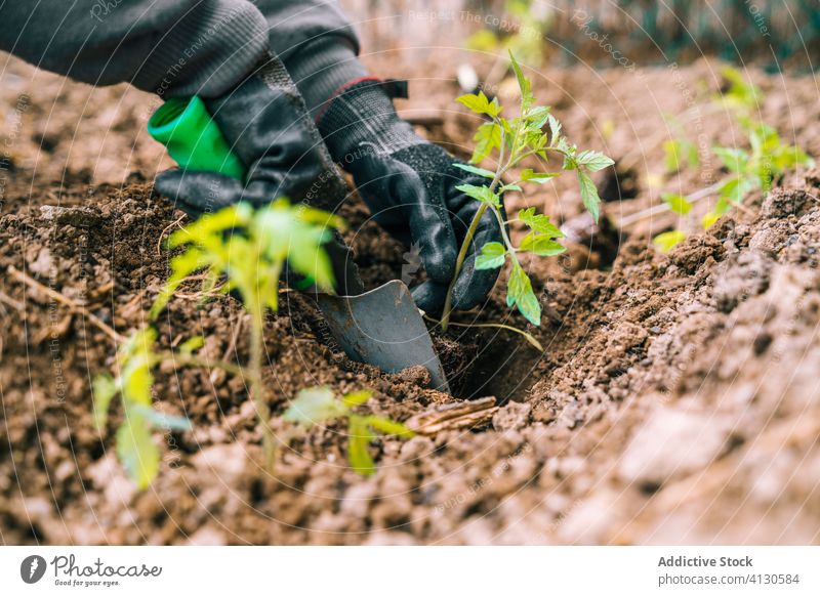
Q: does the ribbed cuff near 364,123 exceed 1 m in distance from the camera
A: no
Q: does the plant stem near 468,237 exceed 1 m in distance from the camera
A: no
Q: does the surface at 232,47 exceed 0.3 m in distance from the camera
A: yes
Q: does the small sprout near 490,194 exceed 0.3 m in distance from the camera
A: yes
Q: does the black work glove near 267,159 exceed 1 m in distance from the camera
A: no
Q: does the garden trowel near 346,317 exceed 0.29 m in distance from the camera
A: yes
